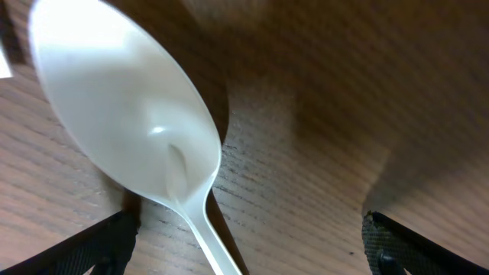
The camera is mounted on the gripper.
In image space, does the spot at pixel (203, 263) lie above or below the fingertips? Below.
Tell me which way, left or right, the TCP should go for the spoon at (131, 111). Left.
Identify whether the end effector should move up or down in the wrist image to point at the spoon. Up.
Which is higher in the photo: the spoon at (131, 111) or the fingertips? The spoon at (131, 111).
